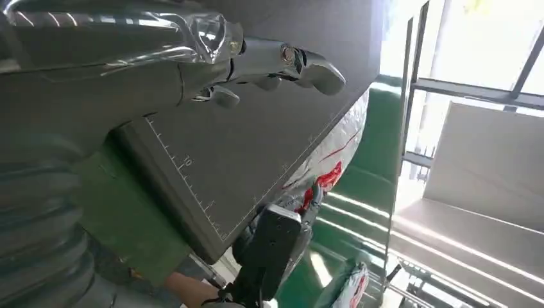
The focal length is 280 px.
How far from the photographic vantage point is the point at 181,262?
0.24 metres
